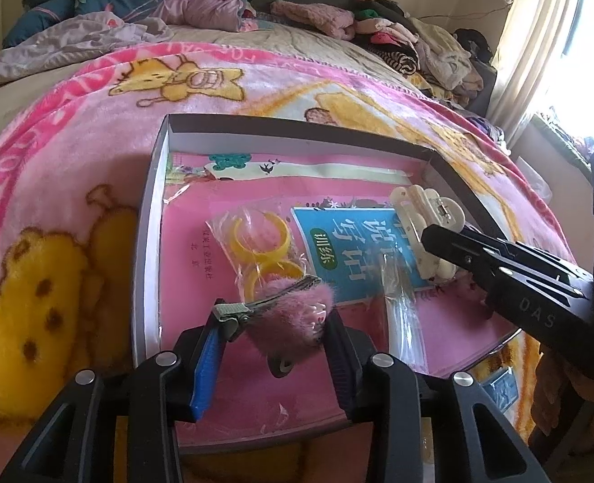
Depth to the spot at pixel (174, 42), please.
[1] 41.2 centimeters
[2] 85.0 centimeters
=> [1]
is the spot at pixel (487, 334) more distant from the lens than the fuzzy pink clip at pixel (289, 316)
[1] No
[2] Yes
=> [2]
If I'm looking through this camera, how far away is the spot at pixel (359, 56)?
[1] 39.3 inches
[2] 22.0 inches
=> [1]
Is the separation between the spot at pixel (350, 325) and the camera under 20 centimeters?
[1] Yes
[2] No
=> [1]
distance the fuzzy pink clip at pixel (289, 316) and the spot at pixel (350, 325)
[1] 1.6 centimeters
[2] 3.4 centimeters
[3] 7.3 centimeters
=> [3]
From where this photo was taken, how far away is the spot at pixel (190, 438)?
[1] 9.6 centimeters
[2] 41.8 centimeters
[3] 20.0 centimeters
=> [1]
